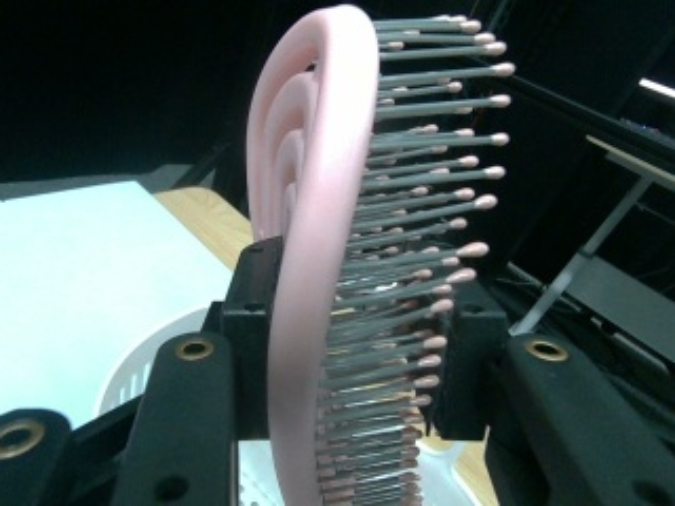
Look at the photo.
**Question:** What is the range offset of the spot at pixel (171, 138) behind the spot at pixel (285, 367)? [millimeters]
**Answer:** 1293 mm

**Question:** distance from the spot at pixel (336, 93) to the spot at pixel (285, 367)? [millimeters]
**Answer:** 41 mm

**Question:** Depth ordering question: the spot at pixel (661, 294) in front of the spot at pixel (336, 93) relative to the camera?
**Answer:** nope

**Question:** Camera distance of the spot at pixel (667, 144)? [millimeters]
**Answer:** 814 mm

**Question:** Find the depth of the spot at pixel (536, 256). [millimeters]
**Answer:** 1650 mm

